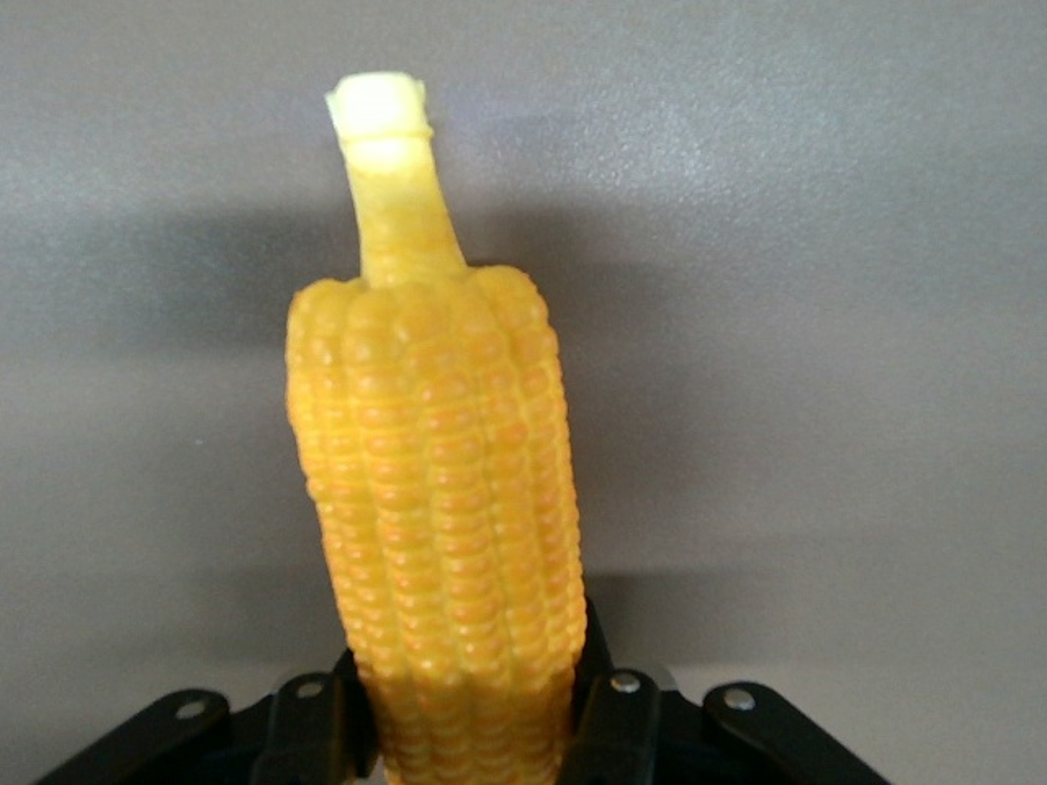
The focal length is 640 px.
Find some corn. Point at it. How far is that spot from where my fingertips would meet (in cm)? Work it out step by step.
Where the fingertips would meet: at (485, 625), depth: about 16.4 cm
Corn: at (427, 409), depth: about 10.1 cm
Ahead = object depth - fingertip depth = 10.1 - 16.4 = -6.3 cm
Right of the fingertips: about -0.5 cm
Down from the fingertips: about -5.7 cm
Total distance = sqrt(ahead^2 + right^2 + down^2) = sqrt((-6.3)^2 + (-0.5)^2 + (-5.7)^2) = 8.5 cm
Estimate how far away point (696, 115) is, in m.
0.120
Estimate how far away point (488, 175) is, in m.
0.125
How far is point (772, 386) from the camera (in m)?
0.134
